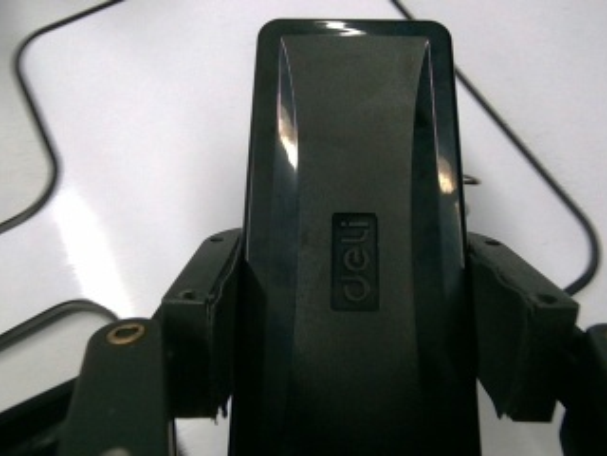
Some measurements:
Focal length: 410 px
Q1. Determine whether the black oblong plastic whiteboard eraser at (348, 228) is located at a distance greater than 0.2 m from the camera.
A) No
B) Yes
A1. A)

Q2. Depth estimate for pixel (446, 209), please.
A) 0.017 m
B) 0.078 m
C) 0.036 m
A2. B)

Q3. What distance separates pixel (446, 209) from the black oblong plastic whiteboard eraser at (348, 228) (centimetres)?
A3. 1.9 cm.

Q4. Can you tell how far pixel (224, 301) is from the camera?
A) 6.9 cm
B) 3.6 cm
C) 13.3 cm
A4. A)

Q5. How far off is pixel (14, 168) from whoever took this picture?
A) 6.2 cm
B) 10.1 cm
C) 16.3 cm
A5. C)

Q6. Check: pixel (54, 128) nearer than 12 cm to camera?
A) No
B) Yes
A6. A)

